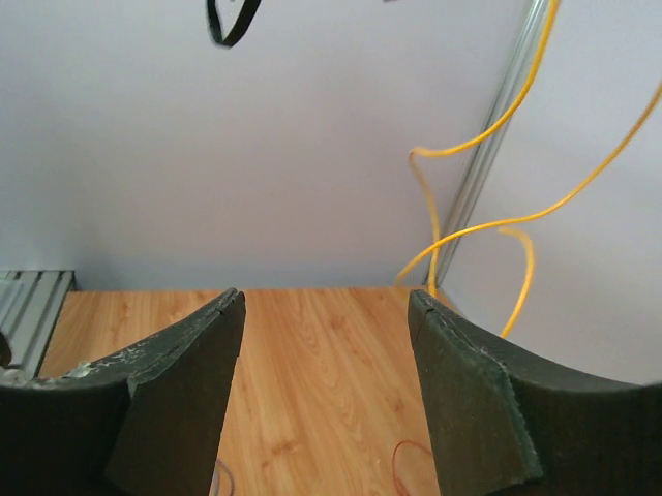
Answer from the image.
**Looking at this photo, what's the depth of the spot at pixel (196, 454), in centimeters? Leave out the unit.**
10.3

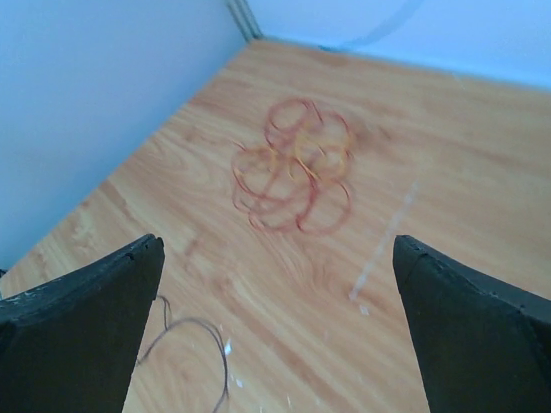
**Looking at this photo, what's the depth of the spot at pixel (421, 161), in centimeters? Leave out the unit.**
48.2

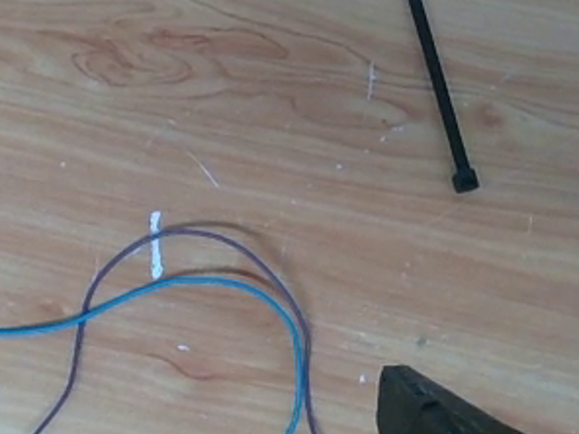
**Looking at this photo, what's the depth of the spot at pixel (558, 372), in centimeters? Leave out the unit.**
30.0

